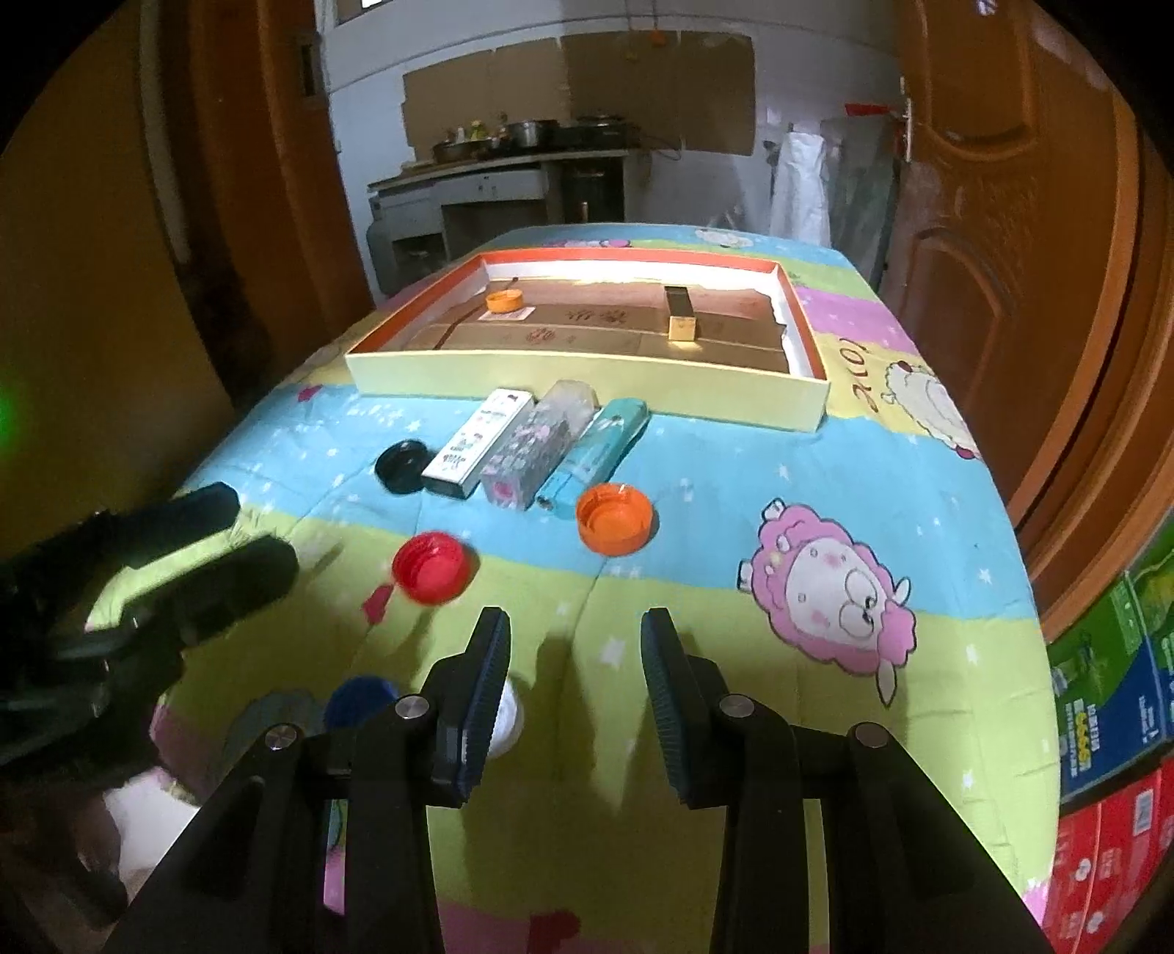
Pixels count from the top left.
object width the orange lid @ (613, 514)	0.031 m
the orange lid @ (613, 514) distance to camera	0.185 m
